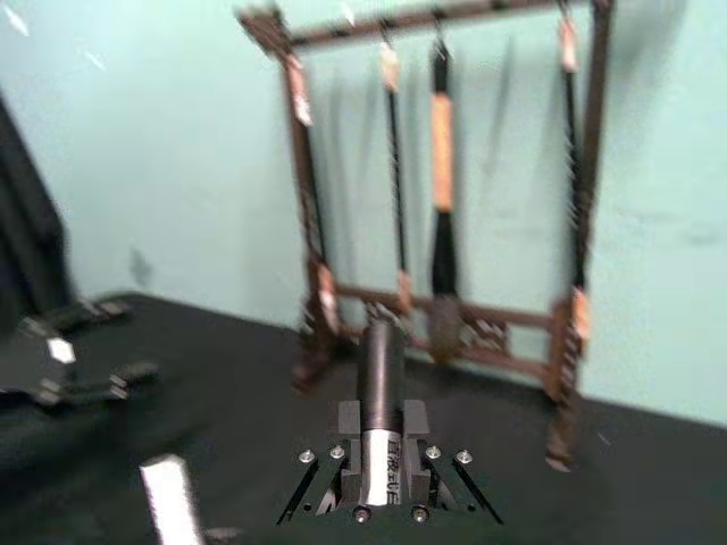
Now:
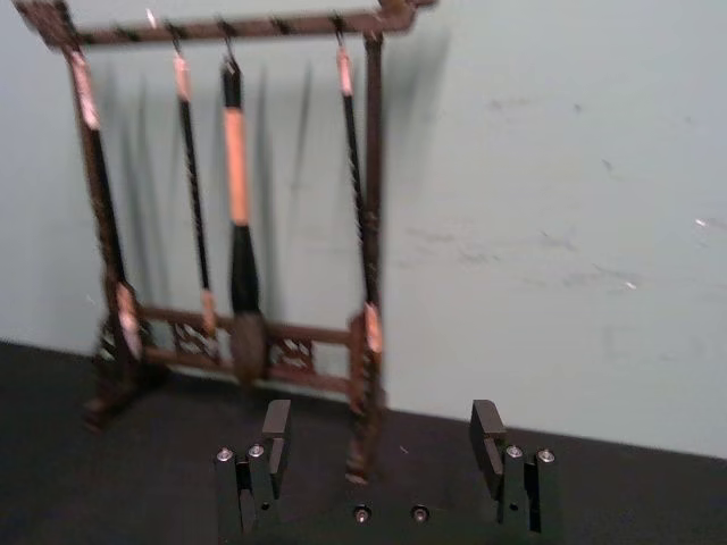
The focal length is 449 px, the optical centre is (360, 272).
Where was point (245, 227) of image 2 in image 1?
[447, 211]
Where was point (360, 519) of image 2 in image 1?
on the gripper
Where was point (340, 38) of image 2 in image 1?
[564, 7]
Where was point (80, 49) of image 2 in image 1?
[292, 52]
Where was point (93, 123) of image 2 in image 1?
[306, 119]
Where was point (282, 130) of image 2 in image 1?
[477, 110]
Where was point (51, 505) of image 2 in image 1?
[279, 455]
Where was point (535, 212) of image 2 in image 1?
out of view
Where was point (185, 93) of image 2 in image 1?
[393, 83]
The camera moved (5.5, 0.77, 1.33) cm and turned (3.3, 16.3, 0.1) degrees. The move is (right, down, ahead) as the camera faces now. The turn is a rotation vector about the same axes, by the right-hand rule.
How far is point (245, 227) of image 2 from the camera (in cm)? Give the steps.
In image 1: (447, 211)
Lens distortion: small
With the camera's turn undone = (447, 211) rotated by (-3.3, -16.3, -0.1) degrees = (318, 238)
Shift in x = 318 - 245 = 73 px
Pixels from centre = 318 - 360 = -42 px
Depth = (focal length × move right - pixels from centre × move ahead) / shift = (449 × 5.5 - (-42) × 1.33) / 73 = (2469.5 - (-55.86)) / 73 = 2525.36 / 73 = 34.6 cm
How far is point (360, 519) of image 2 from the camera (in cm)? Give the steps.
In image 1: it moves with the camera, so can't triangulate
Depth by eye ≈ 10.3 cm
